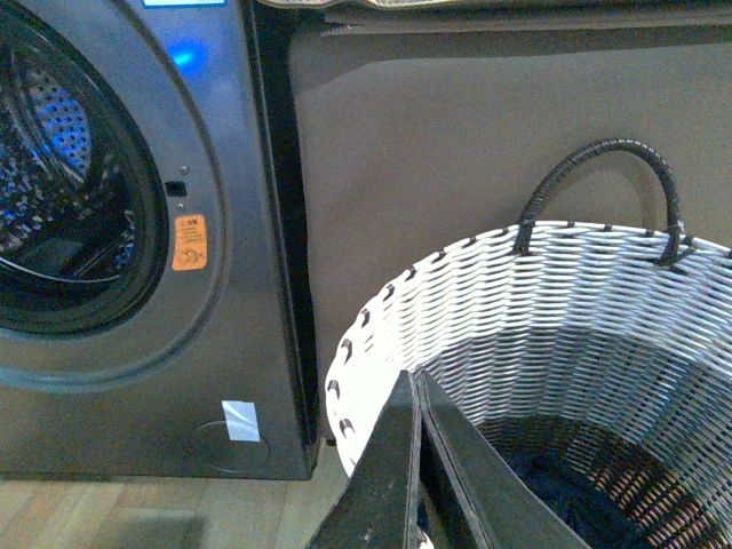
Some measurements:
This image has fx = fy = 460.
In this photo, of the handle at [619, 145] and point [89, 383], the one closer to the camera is the handle at [619, 145].
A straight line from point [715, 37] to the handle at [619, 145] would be 100 mm long.
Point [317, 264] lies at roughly 486 mm from the camera.
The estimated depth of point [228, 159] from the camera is 404 mm.
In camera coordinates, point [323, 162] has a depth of 424 mm.
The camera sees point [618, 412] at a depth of 515 mm.
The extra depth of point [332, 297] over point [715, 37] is 156 mm.
